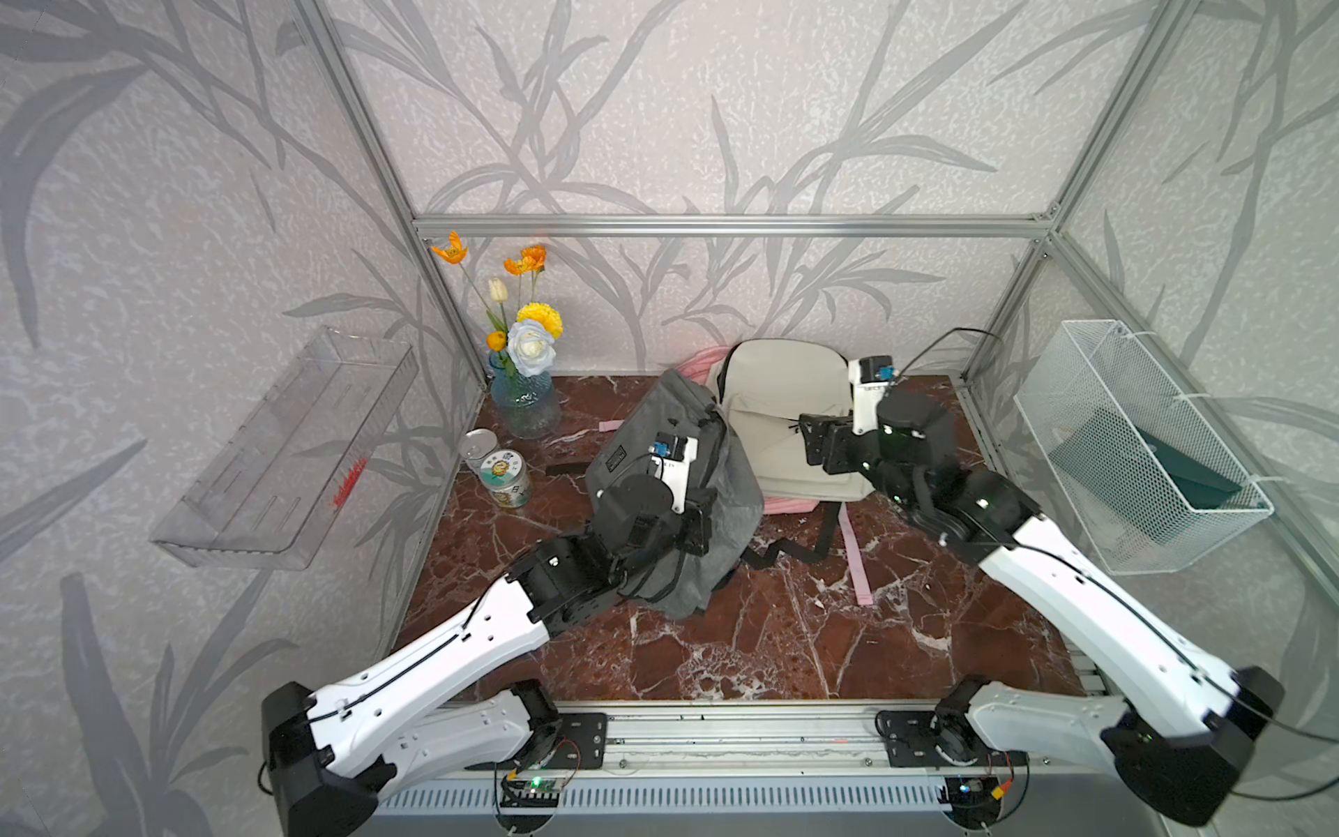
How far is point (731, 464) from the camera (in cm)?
77.0
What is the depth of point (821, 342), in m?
1.203
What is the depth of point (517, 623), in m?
0.458
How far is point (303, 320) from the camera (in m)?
0.733
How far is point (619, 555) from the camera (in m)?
0.505
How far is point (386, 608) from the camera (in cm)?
91.3
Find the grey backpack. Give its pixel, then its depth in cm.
(690, 584), 72.1 cm
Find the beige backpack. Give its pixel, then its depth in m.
(768, 393), 1.096 m
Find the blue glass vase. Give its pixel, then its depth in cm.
(527, 406), 104.3 cm
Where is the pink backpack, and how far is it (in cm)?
(701, 365), 118.6 cm
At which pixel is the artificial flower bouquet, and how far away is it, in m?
(527, 340), 0.817 m
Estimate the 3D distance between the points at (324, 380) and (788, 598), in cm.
82.0
